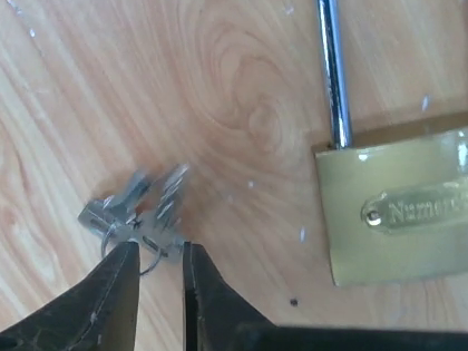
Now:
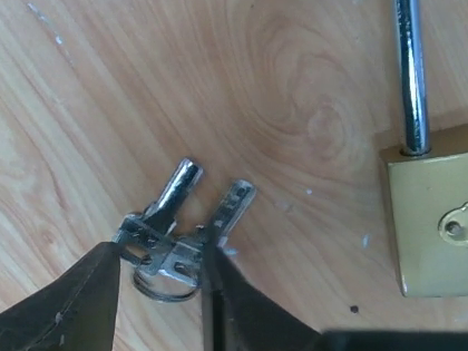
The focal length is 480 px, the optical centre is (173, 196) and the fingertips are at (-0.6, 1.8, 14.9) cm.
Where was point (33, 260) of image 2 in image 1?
out of view
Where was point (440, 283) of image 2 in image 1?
[365, 271]
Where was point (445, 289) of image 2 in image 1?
[369, 276]
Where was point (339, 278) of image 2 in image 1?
[279, 271]
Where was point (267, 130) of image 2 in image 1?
[213, 124]
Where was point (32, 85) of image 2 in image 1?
[6, 72]
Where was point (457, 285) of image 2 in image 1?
[380, 273]
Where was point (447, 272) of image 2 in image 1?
[370, 260]
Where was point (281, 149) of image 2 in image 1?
[225, 143]
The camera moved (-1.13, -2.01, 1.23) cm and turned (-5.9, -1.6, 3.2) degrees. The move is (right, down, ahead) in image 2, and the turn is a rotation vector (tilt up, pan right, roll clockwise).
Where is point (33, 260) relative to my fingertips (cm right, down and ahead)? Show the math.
In image 1: out of view, so can't triangulate
Depth by eye ≈ 16.2 cm
Right of the camera = (x − centre x) × depth ÷ focal length = (33 − 173) × 16.2 ÷ 480 = -4.7 cm
Down from the camera = (y − centre y) × depth ÷ focal length = (260 − 196) × 16.2 ÷ 480 = 2.2 cm
From the fingertips = (right, down, depth) − fingertips = (-4.7, 2.2, 16.2) − (-0.6, 1.8, 14.9) = (-4.1, 0.4, 1.3) cm
Would closing now pinch that exact spot? maybe
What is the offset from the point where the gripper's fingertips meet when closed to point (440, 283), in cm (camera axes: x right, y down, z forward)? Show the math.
In image 1: (365, 271)
Lens distortion: small
Corrected for the turn = (365, 271) rotated by (5.9, 1.6, -3.2) degrees = (381, 210)
Shift in y = 210 − 283 = -73 px
Pixels from centre = 210 − 196 = 14 px
Depth = (focal length × move down − pixels from centre × move ahead) ÷ shift = (480 × (-2.01) − 14 × 1.23) ÷ (-73) = (-964.8 − 17.22) ÷ (-73) = -982.02 ÷ (-73) = 13.5 cm
Right of the camera = (x − centre x) × depth ÷ focal length = (440 − 173) × 13.5 ÷ 480 = 7.5 cm
Down from the camera = (y − centre y) × depth ÷ focal length = (283 − 196) × 13.5 ÷ 480 = 2.4 cm
From the fingertips = (right, down, depth) − fingertips = (7.5, 2.4, 13.5) − (-0.6, 1.8, 14.9) = (8.1, 0.6, -1.4) cm
Would closing now pinch that exact spot? no
